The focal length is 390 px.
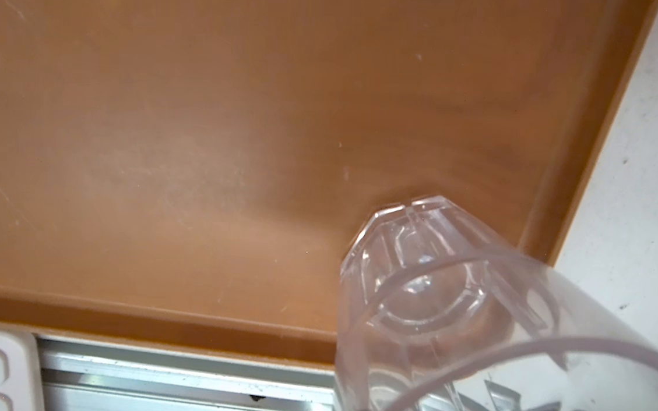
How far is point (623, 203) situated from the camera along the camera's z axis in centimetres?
15.7

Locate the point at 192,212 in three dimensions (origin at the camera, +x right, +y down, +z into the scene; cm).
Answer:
(-5.4, 0.3, 15.6)

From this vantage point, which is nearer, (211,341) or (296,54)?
(296,54)

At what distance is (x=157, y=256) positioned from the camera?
16.2 cm

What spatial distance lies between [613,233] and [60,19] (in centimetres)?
22.1

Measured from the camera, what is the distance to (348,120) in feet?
0.473

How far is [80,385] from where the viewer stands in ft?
0.624

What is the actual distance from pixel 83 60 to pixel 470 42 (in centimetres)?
13.3

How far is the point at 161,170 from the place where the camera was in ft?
0.493

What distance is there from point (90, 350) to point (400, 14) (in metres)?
0.188

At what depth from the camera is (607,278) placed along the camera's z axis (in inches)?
6.63

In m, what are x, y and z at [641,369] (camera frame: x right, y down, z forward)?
(0.150, 0.074, 0.182)

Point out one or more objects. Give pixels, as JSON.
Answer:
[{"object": "clear faceted glass", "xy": [437, 303]}]

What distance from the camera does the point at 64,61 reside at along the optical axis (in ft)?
0.451

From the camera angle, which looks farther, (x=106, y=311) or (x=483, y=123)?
(x=106, y=311)

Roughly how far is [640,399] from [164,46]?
26.8 cm

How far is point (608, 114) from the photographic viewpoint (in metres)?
0.133

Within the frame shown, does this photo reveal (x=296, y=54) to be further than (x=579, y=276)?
No
